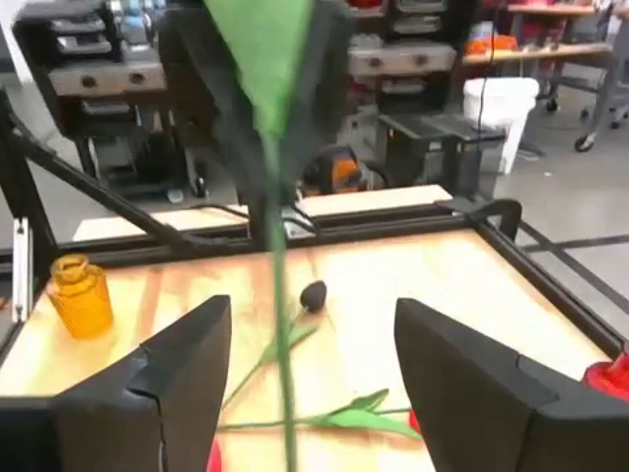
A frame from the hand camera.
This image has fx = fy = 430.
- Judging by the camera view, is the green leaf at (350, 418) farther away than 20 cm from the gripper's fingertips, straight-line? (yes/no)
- yes
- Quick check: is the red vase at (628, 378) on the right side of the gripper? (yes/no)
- yes
